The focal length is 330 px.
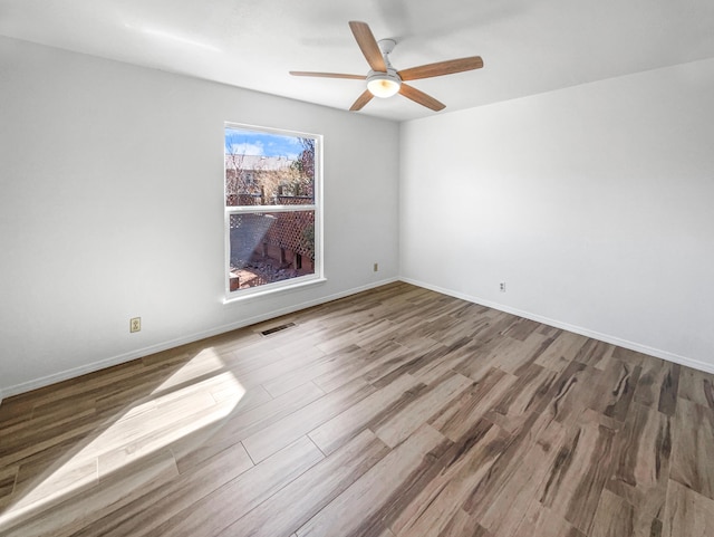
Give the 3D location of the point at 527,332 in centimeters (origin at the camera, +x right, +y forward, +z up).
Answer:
(172, 330, -64)

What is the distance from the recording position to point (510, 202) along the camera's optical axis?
367cm

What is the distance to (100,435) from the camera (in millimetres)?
1907

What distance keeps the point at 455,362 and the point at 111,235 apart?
2941mm

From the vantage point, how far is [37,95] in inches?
86.0

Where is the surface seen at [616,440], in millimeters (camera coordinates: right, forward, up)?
(1504, 1891, -996)

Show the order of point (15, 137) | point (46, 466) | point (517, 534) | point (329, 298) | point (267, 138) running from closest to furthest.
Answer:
point (517, 534) → point (46, 466) → point (15, 137) → point (267, 138) → point (329, 298)

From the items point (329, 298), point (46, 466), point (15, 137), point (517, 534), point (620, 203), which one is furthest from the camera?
point (329, 298)

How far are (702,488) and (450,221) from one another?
10.6 ft

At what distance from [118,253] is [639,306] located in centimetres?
444

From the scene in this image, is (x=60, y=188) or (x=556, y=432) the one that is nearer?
(x=556, y=432)

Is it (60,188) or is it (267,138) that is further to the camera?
(267,138)

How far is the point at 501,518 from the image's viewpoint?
56.2 inches

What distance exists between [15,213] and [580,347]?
14.9 feet

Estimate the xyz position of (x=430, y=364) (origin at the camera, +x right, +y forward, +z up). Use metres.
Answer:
(0.60, 2.68, -0.79)

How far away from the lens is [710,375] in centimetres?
256

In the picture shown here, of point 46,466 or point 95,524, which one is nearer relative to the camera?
point 95,524

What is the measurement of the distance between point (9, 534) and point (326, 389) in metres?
1.59

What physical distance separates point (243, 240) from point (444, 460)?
2.67 meters

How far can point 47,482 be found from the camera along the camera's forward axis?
1.59 meters

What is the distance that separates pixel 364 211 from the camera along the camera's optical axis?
439cm

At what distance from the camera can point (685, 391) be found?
2.37 metres

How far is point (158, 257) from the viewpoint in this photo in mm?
2807
